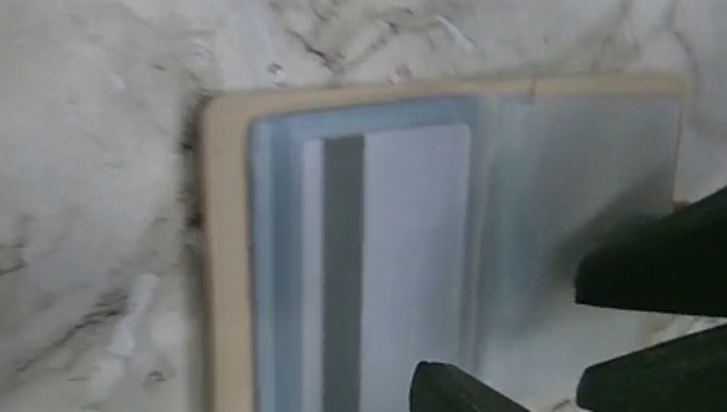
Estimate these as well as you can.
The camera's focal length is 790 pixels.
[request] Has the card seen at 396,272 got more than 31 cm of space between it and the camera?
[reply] no
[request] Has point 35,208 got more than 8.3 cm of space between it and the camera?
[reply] yes
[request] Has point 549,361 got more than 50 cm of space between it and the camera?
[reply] no
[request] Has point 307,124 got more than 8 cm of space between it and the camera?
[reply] yes
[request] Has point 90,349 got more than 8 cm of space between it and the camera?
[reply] yes
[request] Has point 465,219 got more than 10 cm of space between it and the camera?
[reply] yes
